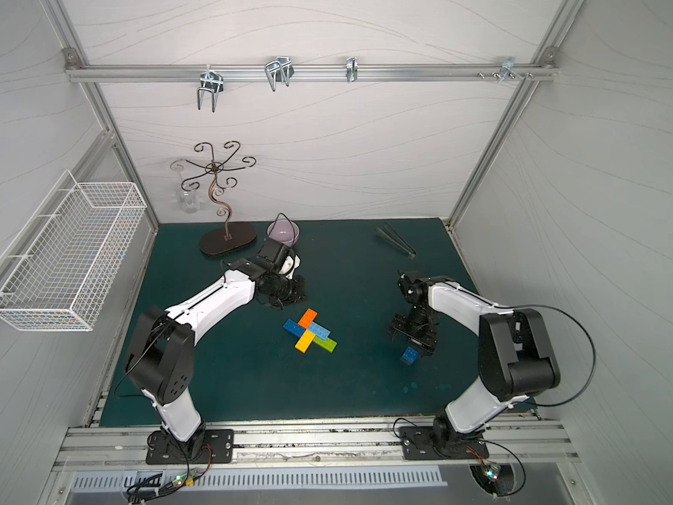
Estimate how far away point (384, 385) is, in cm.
85.2
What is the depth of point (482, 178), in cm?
108.3
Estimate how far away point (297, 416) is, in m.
0.80
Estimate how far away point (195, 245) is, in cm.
115.1
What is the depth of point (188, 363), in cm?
48.2
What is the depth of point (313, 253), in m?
1.18
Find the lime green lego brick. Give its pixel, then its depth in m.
(330, 345), 0.910 m
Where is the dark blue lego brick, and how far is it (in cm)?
(290, 325), 94.4 cm
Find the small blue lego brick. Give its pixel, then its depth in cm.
(410, 354), 88.6 cm
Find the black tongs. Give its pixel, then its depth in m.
(403, 246), 1.154 m
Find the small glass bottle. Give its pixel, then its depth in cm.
(189, 200), 99.6 cm
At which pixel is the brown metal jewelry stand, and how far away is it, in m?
(217, 243), 1.143 m
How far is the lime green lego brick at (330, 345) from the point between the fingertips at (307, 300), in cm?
16.2
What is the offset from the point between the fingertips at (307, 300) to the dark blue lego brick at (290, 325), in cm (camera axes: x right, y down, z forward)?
-4.8, 8.8, 7.9
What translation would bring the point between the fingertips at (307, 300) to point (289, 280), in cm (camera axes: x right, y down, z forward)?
-4.8, -6.0, -7.1
